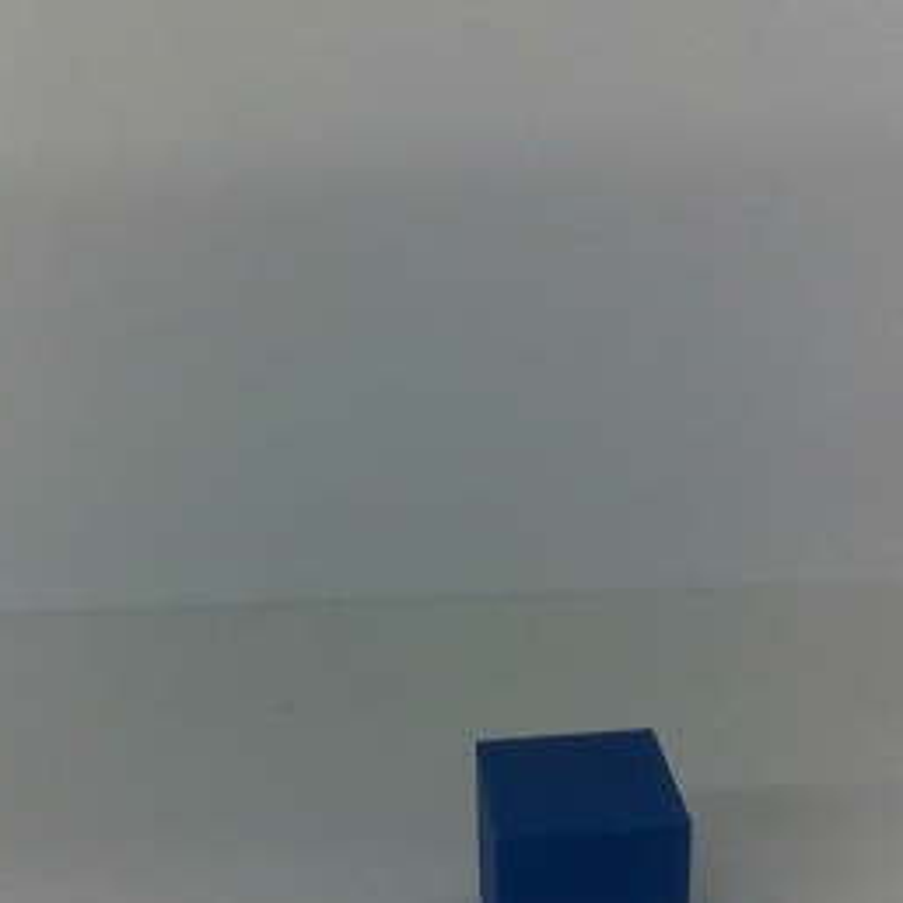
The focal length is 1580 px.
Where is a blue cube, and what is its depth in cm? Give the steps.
Location: (582, 859)
Endpoints: (479, 870), (692, 855)
Span in pixels = sqrt((692 - 479)^2 + (870 - 855)^2) = 214 px
Actual span: about 5.3 cm
Distance from the camera = focal length * actual span / span in pixels = 1580 * 5.3 / 214 = 39.1 cm
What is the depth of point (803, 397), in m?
0.633
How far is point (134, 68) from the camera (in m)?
0.579
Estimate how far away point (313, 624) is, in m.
0.641
